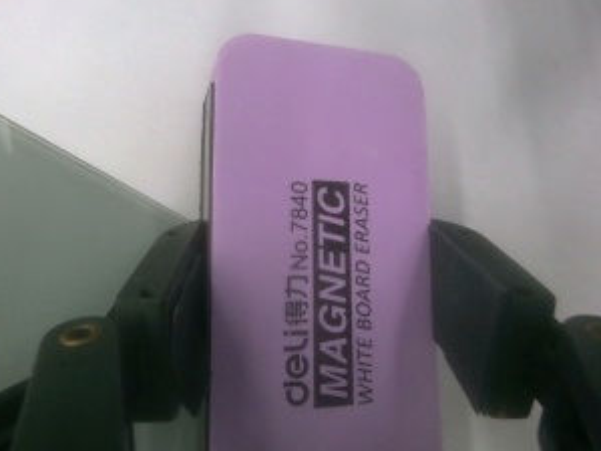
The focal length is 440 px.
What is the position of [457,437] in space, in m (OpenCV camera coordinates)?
(0.046, 0.063, 0.131)

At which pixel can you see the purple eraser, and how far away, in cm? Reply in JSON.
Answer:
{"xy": [320, 256], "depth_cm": 8.2}

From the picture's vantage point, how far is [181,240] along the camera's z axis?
0.08 metres

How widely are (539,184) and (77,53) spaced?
252 millimetres

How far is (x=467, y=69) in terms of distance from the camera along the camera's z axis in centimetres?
18.5

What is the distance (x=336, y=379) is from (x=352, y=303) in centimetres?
1.4

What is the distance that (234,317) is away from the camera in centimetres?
7.6

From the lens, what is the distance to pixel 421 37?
0.20 m

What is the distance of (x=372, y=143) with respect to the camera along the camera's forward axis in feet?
0.29

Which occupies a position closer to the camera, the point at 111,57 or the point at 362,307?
the point at 362,307

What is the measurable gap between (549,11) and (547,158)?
0.238 feet

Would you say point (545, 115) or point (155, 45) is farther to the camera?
point (155, 45)

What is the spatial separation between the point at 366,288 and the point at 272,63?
4.7cm

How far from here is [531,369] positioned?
0.223 ft

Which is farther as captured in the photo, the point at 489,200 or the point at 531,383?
the point at 489,200

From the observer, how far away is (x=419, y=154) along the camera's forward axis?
0.301 feet

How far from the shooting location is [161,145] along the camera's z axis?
0.670 feet

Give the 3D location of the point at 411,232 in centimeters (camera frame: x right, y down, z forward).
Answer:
(2.2, 0.1, 8.9)
